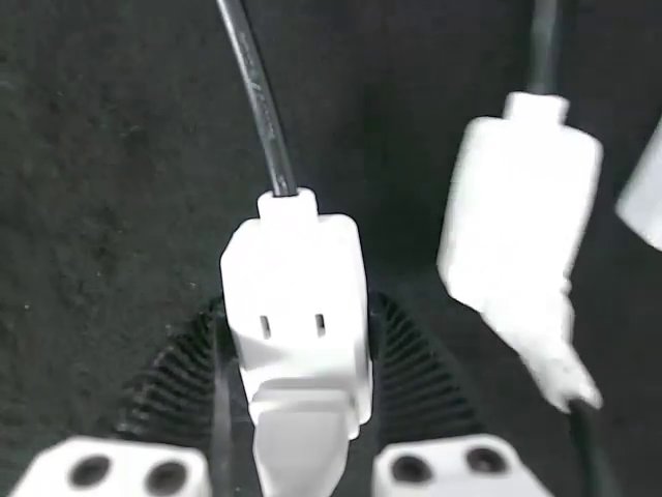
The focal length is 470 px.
distance from camera to the white outlet socket seen at x=299, y=299 ... 106mm
distance from camera to the point at x=578, y=86 ... 124mm
distance from camera to the point at x=104, y=148 ... 139mm
distance from camera to the point at x=317, y=107 ... 130mm
distance from camera to the point at x=228, y=238 ... 149mm
distance from camera to the point at x=407, y=467 ... 75mm
